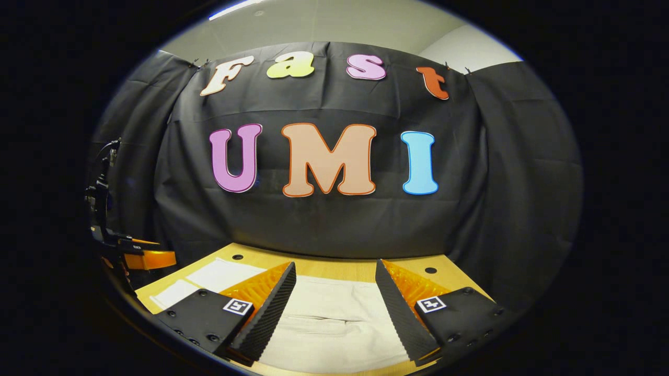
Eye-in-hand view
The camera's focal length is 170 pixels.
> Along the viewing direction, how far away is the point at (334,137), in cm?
57.6
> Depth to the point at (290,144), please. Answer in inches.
22.2
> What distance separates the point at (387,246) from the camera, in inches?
24.5
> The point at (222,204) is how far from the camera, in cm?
60.7
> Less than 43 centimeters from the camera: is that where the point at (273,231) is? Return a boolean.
False
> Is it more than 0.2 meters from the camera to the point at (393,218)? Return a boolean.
True
